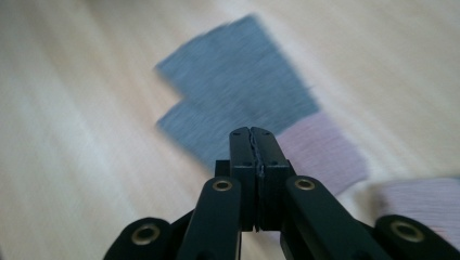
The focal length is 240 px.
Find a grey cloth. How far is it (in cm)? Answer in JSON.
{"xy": [229, 70], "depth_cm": 17.8}
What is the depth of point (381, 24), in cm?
19.6
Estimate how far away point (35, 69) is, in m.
0.191
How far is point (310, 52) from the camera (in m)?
0.189
